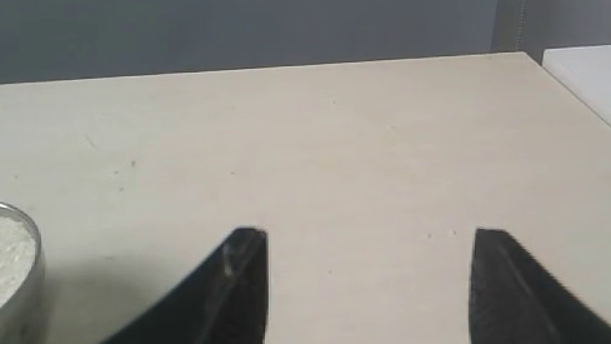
Question: In the gripper's frame, what is the left/right and up/down move toward the small steel bowl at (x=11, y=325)? Report lengths in inches.
Answer: left 7.0 inches, then down 5.4 inches

Question: 10 inches forward along the gripper axis — would that still leave it short of the small steel bowl? True or false?
Answer: false

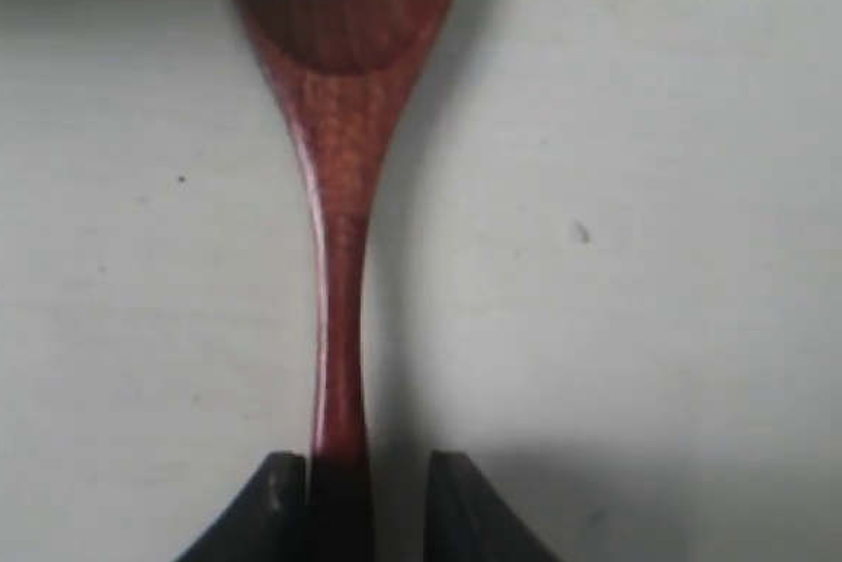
Question: In the gripper's frame, what is the left/right and up/down move toward the dark red wooden spoon? Report lengths in inches.
Answer: left 0.2 inches, then up 2.8 inches

Question: 2 inches forward along the gripper axis — would that still leave it short of the dark red wooden spoon? True or false?
Answer: false

